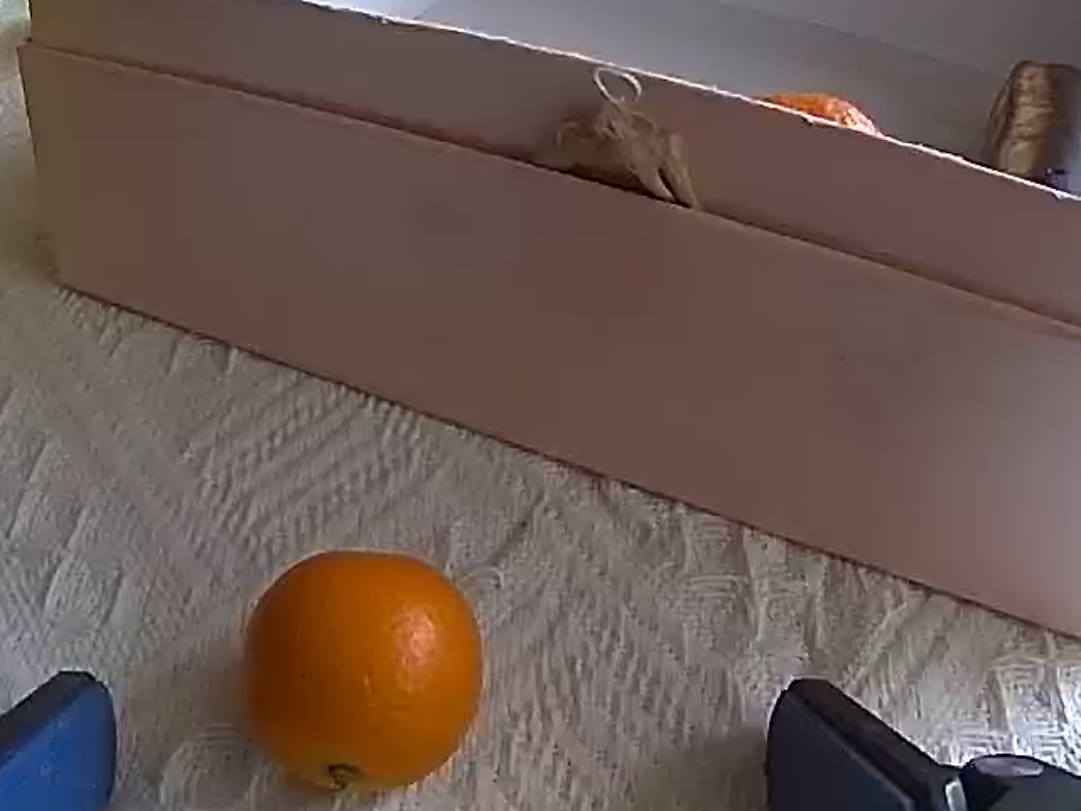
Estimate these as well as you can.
Teleop here, how wide is the orange located at (361, 646) so I can set the jaws (mm)? A rough figure will do.
=> 28 mm
What's the z-distance of the orange located at (361, 646) from the camera (mm)? A rough figure will do.
=> 142 mm
